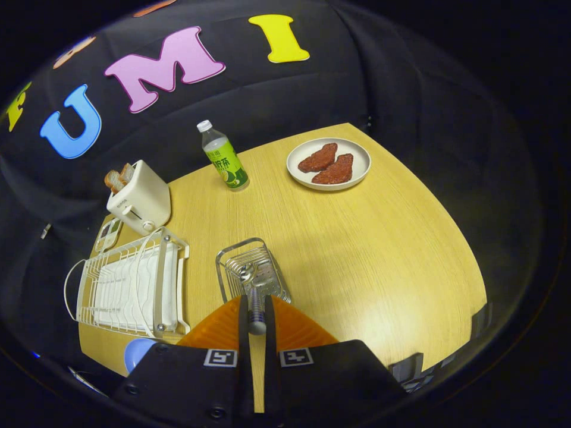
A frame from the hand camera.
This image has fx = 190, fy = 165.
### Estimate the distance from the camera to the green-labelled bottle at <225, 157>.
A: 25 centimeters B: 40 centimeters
B

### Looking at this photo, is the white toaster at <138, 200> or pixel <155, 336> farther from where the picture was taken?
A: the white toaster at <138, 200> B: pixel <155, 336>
A

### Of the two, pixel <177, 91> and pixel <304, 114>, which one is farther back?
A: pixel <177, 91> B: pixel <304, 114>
B

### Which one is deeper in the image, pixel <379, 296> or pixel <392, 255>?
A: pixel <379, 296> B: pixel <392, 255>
B

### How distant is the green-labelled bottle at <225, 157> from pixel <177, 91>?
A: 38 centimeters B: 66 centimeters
A

